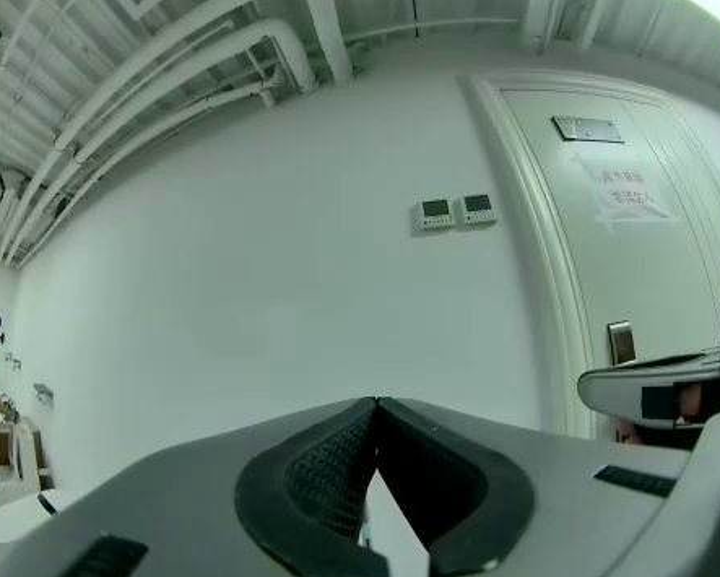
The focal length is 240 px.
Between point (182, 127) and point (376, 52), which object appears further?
point (182, 127)

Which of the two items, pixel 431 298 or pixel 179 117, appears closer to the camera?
pixel 431 298

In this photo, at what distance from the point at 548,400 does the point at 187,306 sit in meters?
1.081

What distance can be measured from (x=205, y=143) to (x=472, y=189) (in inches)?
49.63

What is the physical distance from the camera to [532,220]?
0.558 metres

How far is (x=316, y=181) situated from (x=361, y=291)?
41.8 cm

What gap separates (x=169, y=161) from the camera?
3.551ft

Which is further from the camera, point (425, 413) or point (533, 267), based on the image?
point (533, 267)

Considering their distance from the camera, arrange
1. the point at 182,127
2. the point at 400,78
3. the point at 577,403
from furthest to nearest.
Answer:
the point at 182,127, the point at 400,78, the point at 577,403

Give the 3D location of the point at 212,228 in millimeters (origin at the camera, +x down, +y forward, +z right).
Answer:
(-219, 824, -548)

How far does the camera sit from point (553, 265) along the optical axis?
518 mm

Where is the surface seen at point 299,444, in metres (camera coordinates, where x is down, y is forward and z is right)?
(0.048, 0.068, -0.019)

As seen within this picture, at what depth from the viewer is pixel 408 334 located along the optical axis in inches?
22.43

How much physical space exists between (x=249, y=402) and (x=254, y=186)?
2.380 feet

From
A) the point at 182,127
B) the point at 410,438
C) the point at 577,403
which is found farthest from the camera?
the point at 182,127

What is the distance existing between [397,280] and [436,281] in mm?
98

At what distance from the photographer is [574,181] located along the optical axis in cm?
57.1

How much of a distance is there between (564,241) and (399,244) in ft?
1.516

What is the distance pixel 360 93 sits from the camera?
869 millimetres

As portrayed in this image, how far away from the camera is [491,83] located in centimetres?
72.8

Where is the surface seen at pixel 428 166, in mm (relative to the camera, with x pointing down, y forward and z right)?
(-376, 687, 207)

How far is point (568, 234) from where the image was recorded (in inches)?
21.30

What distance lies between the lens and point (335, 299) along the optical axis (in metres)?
0.635
